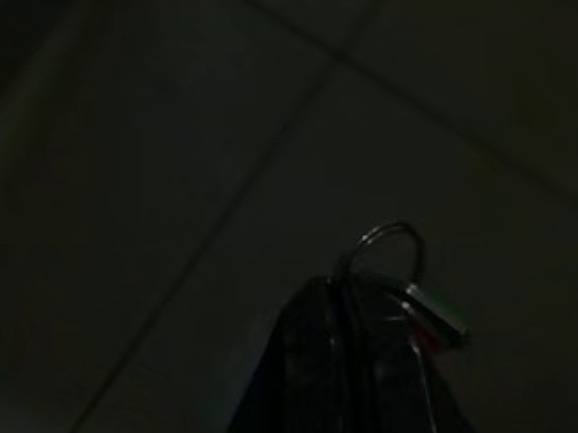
pixel <372, 385> camera distance (inches): 3.0
farther from lens, pixel <390, 315> or pixel <212, 8>: pixel <212, 8>
point-to-point distance pixel <293, 15>–pixel <372, 385> (inches): 28.3
depth reading for pixel <115, 72> (inches): 30.2
pixel <293, 15> depth (from camera) (inches): 29.8
depth at pixel <76, 396> (inches): 26.8
